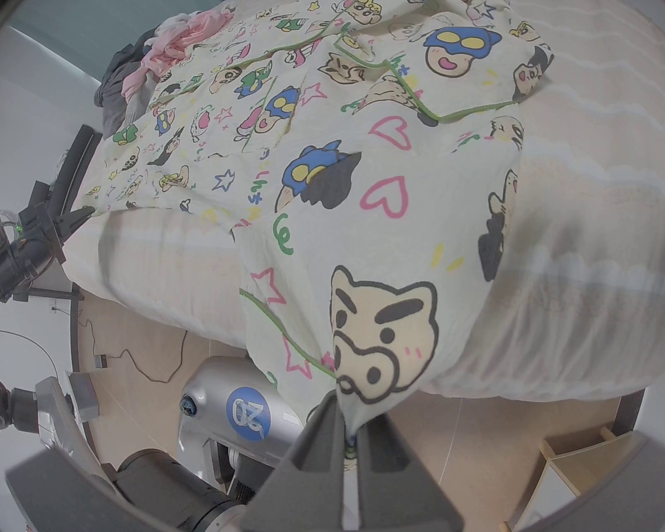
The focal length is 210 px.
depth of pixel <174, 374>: 0.731 meters
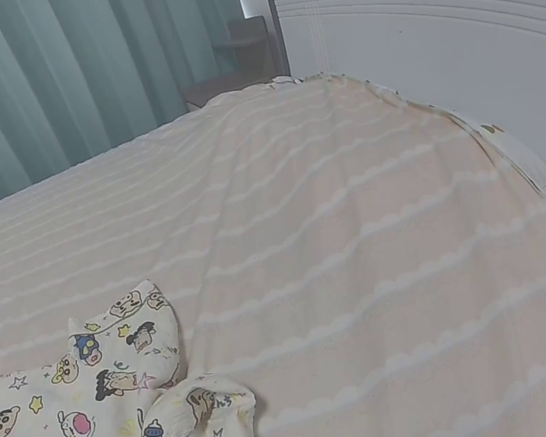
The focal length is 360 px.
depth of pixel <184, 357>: 0.390 meters
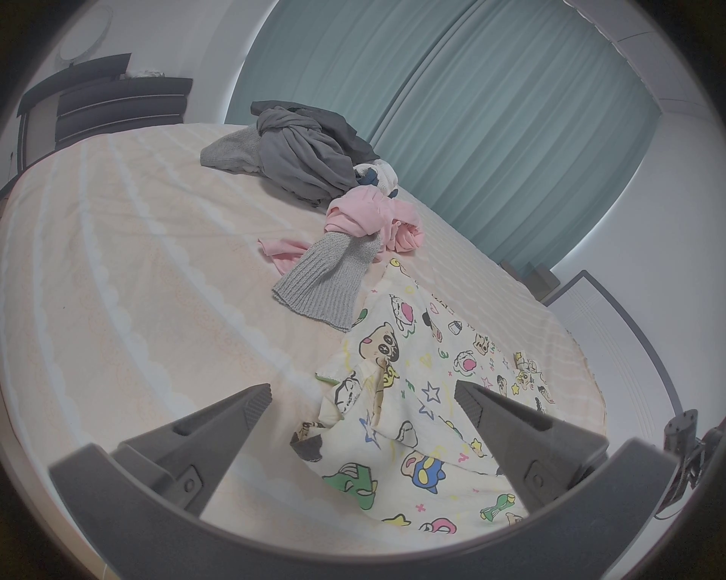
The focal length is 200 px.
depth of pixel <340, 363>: 0.165 meters
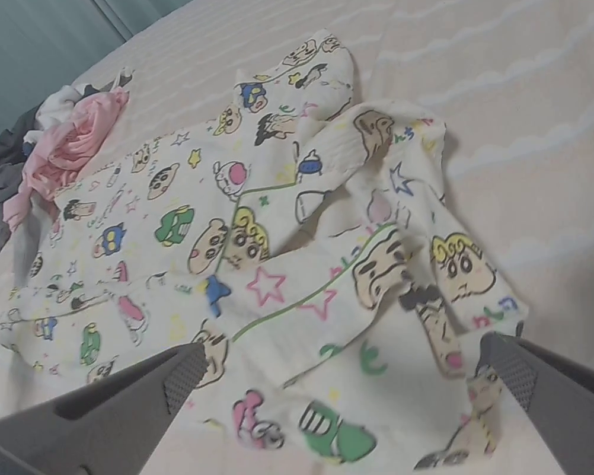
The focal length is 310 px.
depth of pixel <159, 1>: 1.178 meters
